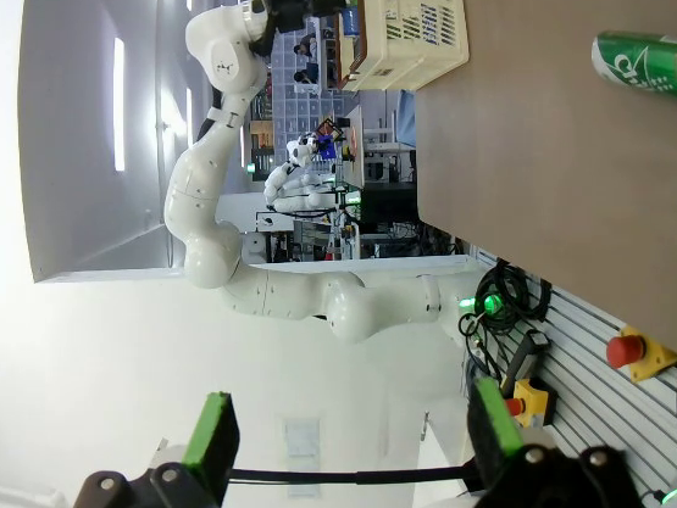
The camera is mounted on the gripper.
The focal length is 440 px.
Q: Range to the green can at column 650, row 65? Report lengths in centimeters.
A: 29.6 centimeters
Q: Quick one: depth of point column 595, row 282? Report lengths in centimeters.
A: 48.8 centimeters
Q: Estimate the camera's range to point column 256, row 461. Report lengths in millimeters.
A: 2167 millimeters
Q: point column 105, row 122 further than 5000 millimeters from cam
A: no
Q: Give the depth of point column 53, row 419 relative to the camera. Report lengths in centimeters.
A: 194.9 centimeters
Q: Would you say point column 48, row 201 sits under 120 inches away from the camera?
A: yes
